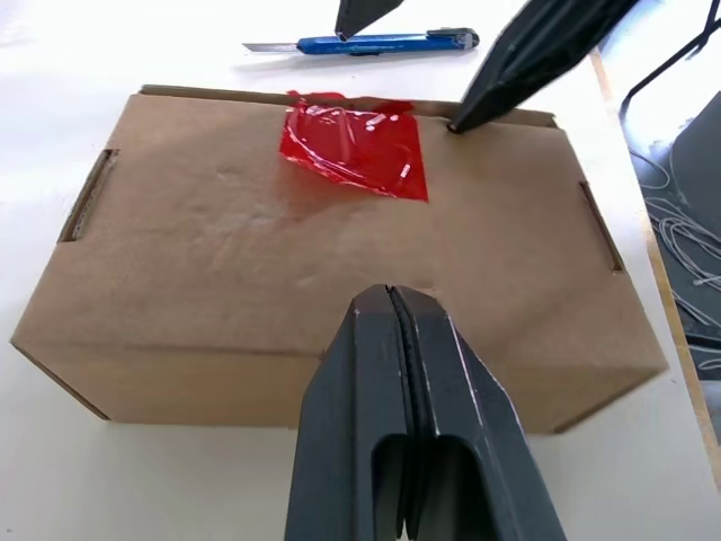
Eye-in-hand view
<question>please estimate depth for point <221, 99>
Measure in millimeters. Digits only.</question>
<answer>151</answer>
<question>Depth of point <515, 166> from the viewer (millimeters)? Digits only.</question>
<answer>147</answer>
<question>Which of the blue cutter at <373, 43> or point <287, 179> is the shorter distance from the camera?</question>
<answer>point <287, 179></answer>
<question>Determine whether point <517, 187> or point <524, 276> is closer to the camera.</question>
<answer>point <524, 276></answer>
